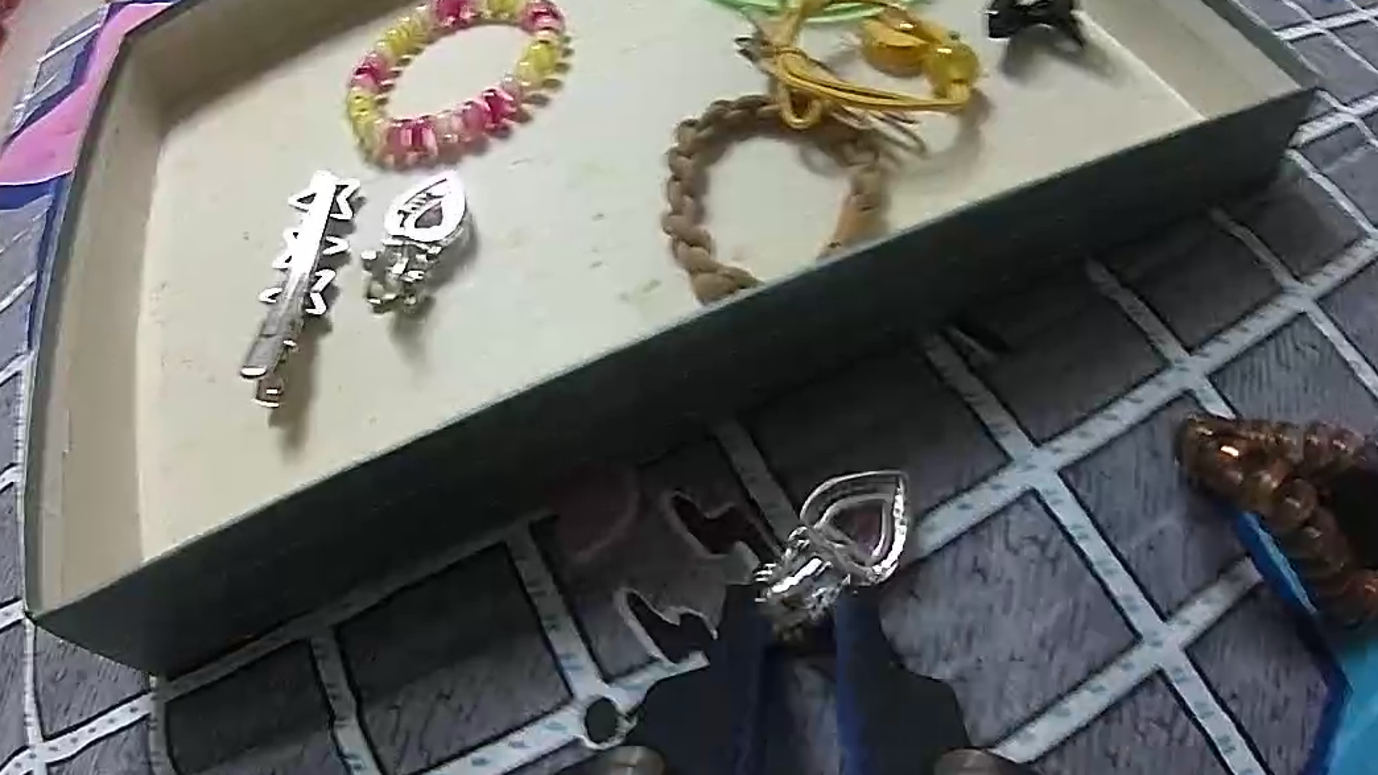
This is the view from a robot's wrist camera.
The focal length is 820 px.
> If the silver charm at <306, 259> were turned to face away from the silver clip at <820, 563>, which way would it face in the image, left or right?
Left
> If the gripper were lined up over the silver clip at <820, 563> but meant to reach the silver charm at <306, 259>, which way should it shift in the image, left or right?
Left
